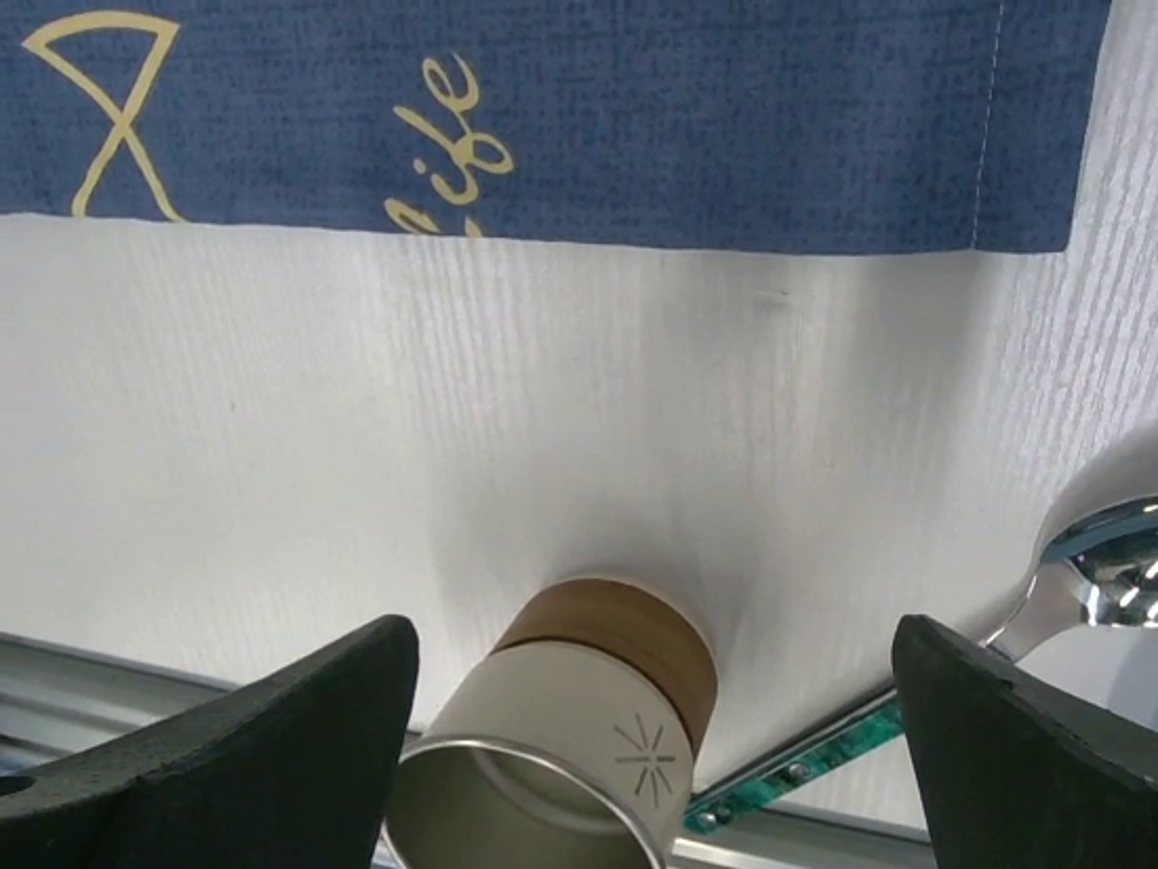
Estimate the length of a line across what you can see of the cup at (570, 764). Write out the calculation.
Actual size ≈ 7.0 cm
Edge pixels: (427, 731), (689, 793)
Size in the image = sqrt((689 - 427)^2 + (793 - 731)^2) = 269 px
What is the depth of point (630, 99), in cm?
18.5
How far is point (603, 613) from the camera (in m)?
0.237
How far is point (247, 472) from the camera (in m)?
0.278
